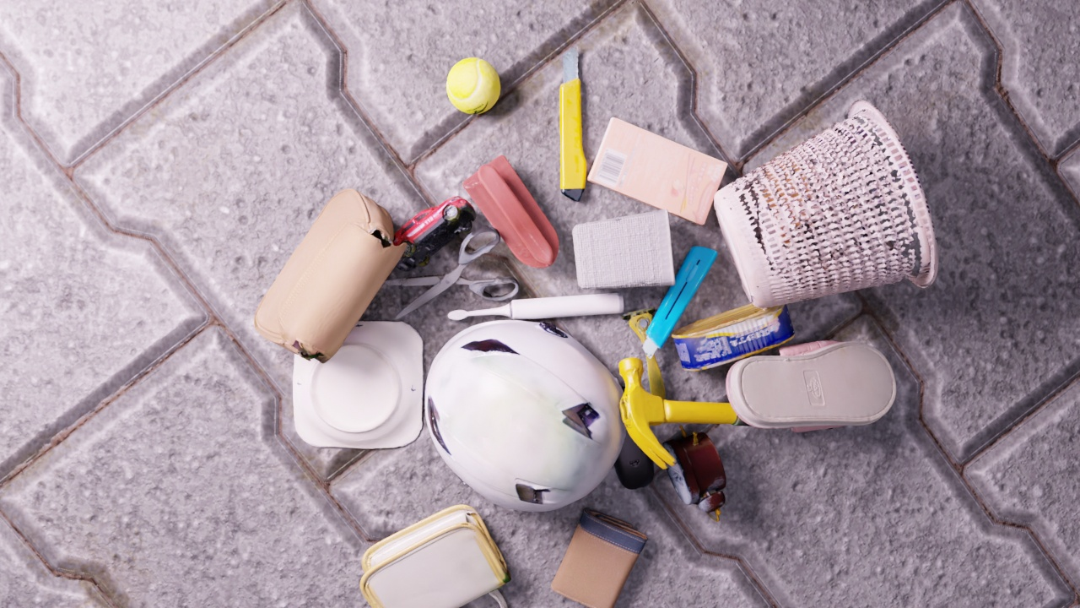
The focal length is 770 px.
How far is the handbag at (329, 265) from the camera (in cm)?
90.7
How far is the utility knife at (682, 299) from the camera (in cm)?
97.3
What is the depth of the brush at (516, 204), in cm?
94.5
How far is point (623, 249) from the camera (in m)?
0.895
